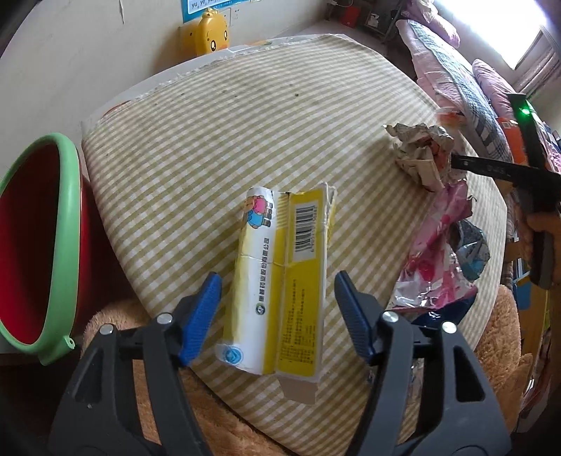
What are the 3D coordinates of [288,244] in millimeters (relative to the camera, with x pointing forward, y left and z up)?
(126, -5, -14)

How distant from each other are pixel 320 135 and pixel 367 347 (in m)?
0.190

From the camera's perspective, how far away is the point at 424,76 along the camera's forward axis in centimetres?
46.9

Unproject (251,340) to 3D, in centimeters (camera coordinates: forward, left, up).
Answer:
(10.1, 1.5, -6.3)

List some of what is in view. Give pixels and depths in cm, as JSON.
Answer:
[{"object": "crumpled paper ball", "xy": [420, 154], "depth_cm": 17.7}, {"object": "flattened yellow carton", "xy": [280, 281], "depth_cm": 11.9}, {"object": "pink foil wrapper", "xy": [438, 253], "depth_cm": 15.2}, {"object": "striped desk", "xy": [217, 140], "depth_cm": 17.9}]

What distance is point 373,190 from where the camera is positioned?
191mm

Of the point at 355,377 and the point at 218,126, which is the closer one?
the point at 355,377

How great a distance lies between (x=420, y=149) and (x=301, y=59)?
0.691ft

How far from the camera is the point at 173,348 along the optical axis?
60mm

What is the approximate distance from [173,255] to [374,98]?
0.308 m

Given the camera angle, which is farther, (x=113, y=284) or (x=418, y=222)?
(x=418, y=222)

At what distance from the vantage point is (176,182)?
0.159 metres

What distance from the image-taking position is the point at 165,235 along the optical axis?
144mm

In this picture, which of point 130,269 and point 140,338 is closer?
point 140,338

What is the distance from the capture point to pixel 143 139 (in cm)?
16.6

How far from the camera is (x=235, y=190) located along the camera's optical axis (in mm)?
165

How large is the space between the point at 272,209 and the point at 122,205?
125 millimetres

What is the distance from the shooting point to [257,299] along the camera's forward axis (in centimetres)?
11.0
